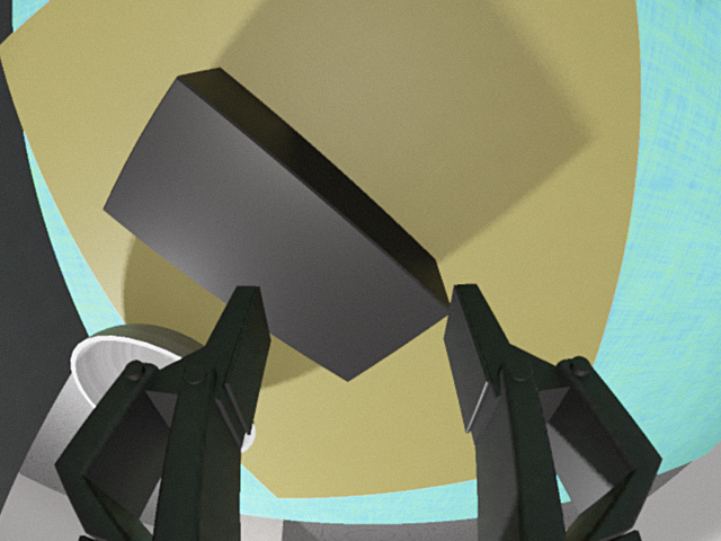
Can you tell how far the box at (275, 225) is from the camera? Reply in plain English.
Answer:
123 mm or so.
Can you tell how far the spot at (358, 145) is from the camera? Reply in plain English.
Answer:
149 mm or so.
Can you tell how far the spot at (243, 44) is from the camera? Reply in plain English.
Answer:
123 mm or so.
Can you tell how far the spot at (9, 178) is from the camera? Reply in plain English.
Answer:
371 mm or so.
Can you tell how far the spot at (569, 271) is from the camera? Reply in plain English.
Answer:
187 mm or so.
Can you tell how far the spot at (589, 71) is from the camera? Reply in plain English.
Answer:
126 mm or so.
The spot at (632, 55) closer than the spot at (107, 183)? (yes/no)
Answer:
Yes
